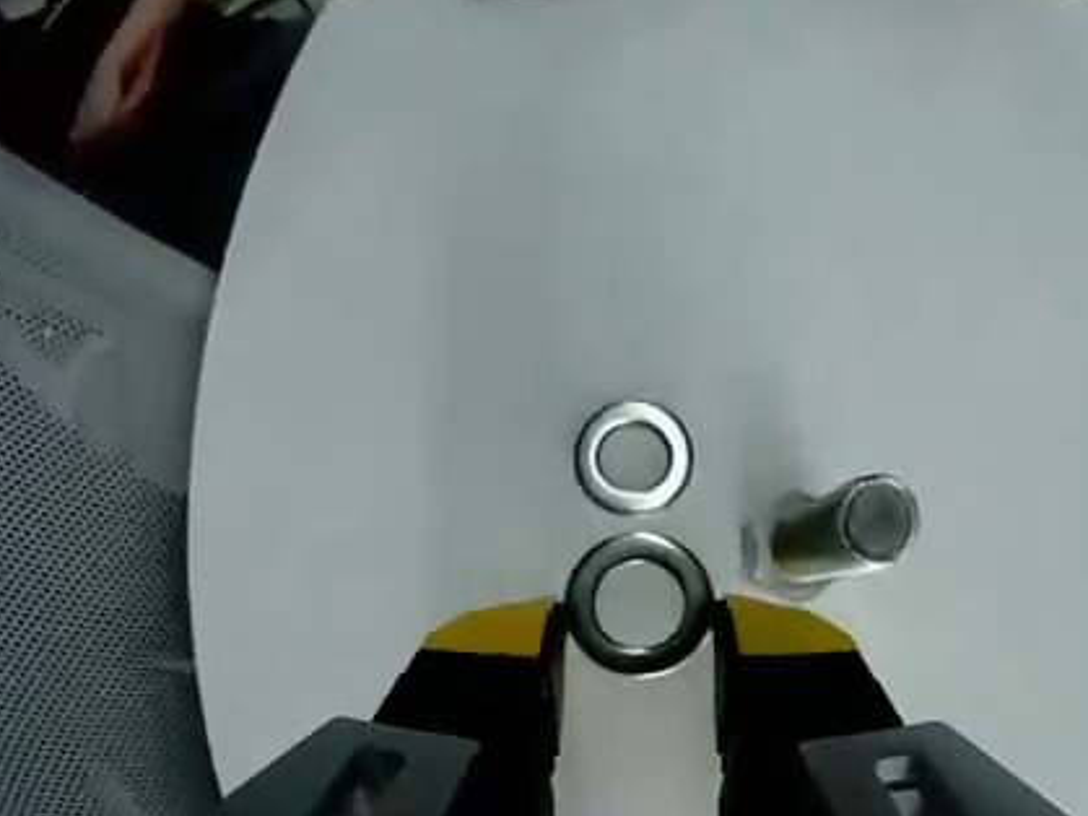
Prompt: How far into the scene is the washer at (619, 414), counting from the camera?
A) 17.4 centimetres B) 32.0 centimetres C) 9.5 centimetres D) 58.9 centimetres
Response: A) 17.4 centimetres

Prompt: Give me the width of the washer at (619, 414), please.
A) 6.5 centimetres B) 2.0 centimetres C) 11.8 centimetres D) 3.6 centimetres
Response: D) 3.6 centimetres

